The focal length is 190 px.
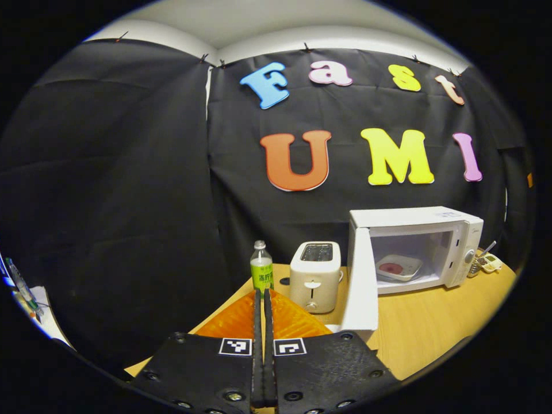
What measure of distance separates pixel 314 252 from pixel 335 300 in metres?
0.153

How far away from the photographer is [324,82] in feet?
2.264

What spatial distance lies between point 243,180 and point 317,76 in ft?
2.357

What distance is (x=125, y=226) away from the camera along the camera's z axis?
485 millimetres

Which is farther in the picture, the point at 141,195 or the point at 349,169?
the point at 349,169

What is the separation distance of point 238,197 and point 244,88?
0.663 meters

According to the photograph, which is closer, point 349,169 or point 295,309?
point 295,309

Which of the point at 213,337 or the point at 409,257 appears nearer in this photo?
the point at 213,337

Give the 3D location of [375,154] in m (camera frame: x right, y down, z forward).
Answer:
(0.425, -0.254, 0.675)

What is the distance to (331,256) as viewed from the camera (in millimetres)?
422

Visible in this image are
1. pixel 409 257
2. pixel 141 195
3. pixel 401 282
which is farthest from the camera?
pixel 141 195

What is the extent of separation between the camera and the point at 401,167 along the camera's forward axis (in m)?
0.647

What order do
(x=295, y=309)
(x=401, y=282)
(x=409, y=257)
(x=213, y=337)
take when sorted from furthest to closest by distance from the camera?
(x=409, y=257), (x=401, y=282), (x=295, y=309), (x=213, y=337)

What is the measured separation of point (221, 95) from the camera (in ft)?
2.568

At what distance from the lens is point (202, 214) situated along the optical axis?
2.401 feet

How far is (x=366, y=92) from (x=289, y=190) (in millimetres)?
684

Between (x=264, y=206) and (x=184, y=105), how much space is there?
2.139ft

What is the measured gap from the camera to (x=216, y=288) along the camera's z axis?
2.504 ft

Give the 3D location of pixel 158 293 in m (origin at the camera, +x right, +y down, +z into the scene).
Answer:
(-0.468, 0.395, 0.550)

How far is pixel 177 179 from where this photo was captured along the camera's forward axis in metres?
0.645

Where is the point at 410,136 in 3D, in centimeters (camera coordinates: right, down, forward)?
(62.6, -36.8, 61.9)

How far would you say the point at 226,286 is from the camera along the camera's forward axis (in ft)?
2.644

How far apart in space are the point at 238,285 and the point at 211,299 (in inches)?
6.47
